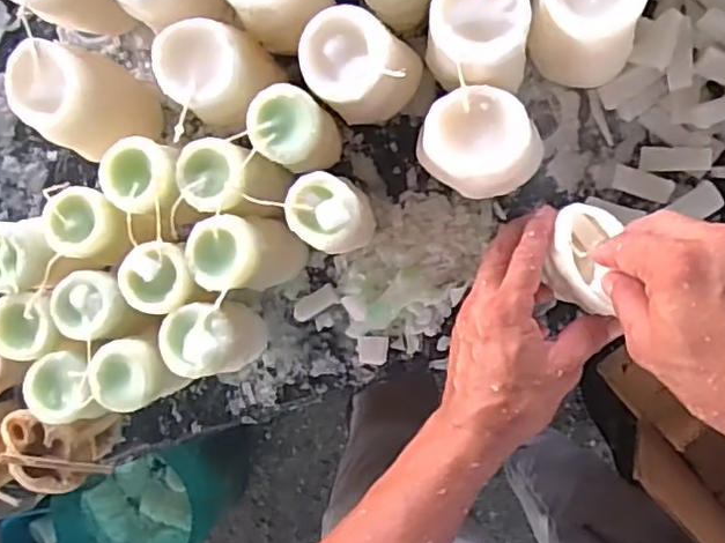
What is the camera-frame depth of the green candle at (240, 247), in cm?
50.0
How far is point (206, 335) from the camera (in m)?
0.482
